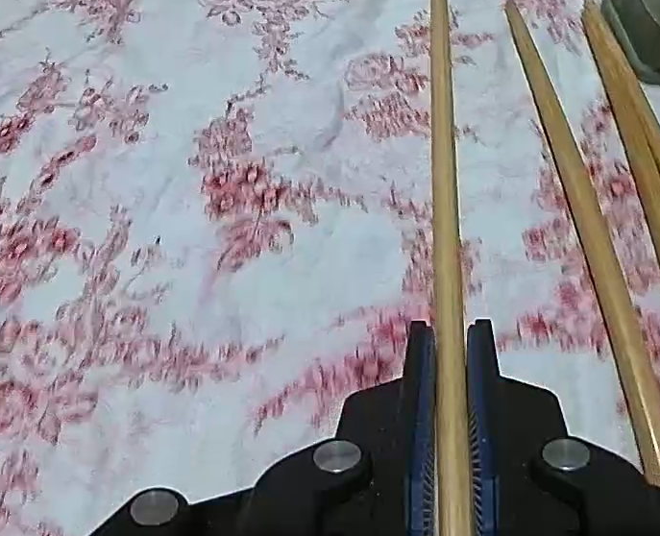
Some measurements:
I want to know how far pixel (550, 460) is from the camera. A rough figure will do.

7 cm

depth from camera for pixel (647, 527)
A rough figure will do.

6 cm

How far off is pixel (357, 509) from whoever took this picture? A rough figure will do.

7 cm

